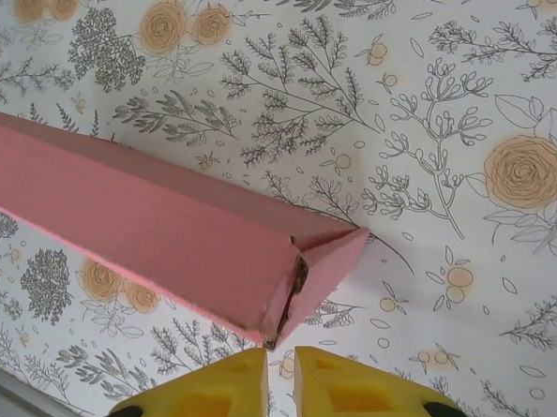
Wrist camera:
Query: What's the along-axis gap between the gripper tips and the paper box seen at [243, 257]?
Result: The paper box seen at [243, 257]: 16 mm.
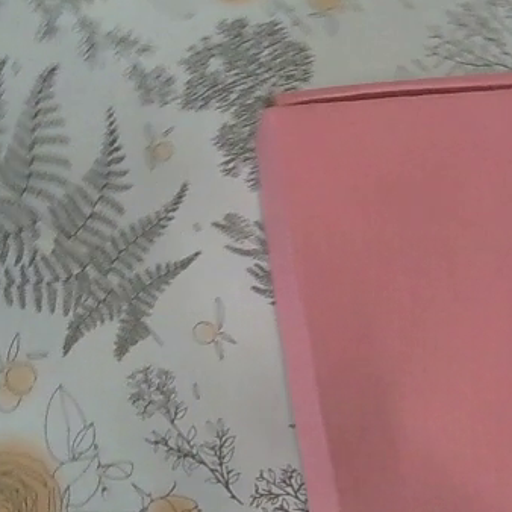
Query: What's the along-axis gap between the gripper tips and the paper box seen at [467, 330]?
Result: The paper box seen at [467, 330]: 105 mm.
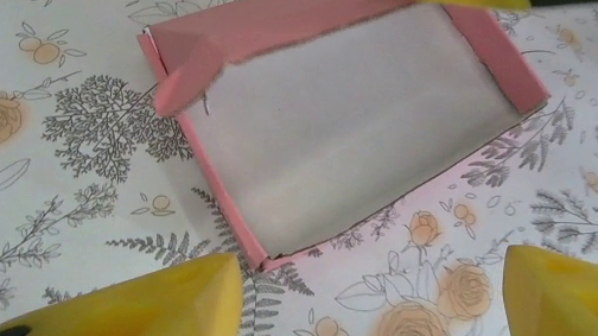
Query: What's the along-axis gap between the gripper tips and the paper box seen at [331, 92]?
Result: The paper box seen at [331, 92]: 182 mm.
